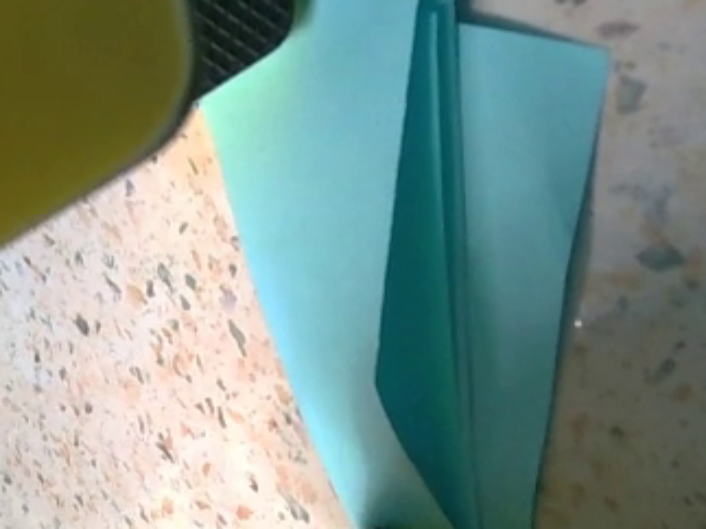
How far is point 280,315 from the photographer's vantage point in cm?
9.3

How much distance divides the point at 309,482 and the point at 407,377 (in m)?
0.028

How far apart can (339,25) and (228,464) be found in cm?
6.4

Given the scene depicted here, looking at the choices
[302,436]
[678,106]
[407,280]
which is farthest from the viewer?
[302,436]

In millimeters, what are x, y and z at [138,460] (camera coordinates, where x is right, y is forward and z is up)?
(-33, 134, -30)

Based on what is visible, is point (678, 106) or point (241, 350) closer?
point (678, 106)

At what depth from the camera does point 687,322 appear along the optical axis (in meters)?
0.061

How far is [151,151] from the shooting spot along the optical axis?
0.034m

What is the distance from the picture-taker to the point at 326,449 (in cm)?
9.4

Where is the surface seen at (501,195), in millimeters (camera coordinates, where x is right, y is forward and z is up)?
(12, 68, 6)

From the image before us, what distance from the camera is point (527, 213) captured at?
6.7 cm

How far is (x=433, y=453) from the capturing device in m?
0.081

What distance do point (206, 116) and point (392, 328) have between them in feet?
0.100

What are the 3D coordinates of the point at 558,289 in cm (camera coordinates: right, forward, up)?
(1.6, 6.8, -0.2)

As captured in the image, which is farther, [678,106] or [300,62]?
[300,62]

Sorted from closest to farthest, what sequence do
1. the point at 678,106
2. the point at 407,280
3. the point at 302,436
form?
1. the point at 678,106
2. the point at 407,280
3. the point at 302,436

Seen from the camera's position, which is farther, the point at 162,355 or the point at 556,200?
the point at 162,355

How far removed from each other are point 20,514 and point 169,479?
3.05 inches

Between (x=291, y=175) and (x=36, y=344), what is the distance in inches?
3.39

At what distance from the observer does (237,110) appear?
0.284ft

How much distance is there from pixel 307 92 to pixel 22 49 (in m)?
0.052

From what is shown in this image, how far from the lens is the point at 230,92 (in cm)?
8.7

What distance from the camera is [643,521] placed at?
0.225 feet
